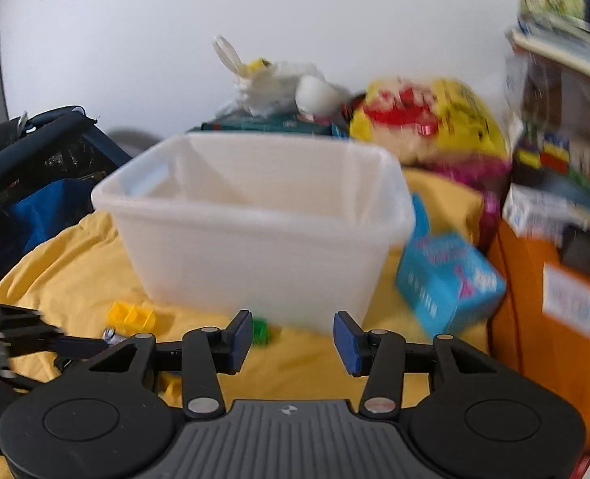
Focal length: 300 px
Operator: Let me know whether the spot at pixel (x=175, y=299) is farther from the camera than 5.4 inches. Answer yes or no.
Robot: Yes
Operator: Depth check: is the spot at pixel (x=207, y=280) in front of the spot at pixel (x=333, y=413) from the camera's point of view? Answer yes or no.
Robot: No
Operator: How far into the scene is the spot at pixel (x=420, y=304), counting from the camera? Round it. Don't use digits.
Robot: Twelve inches
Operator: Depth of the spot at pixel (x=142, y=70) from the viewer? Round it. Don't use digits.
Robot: Thirty-one inches
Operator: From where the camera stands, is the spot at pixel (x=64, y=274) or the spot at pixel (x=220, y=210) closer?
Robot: The spot at pixel (x=220, y=210)
